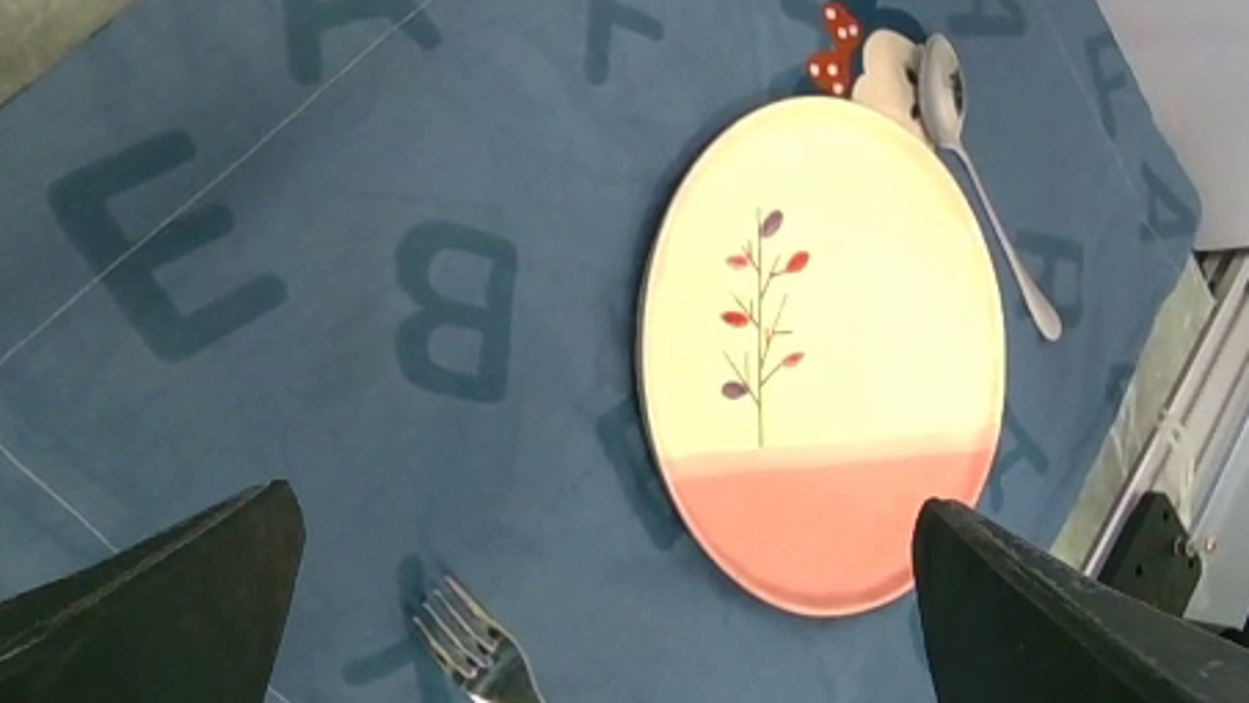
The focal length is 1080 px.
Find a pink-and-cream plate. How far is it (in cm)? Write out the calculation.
Location: (823, 312)
Edges: (821, 100), (821, 616)
Size in the image = 616 - 100 = 516 px
True size: about 20.8 cm
Distance from the camera = focal length * true size / size in the image = 1080 * 20.8 / 516 = 43.5 cm
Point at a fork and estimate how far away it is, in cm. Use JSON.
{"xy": [472, 646], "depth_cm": 34.8}
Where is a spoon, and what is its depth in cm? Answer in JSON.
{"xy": [938, 73], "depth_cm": 48.0}
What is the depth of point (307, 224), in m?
0.321
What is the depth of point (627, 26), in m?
0.390
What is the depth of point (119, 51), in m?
0.293
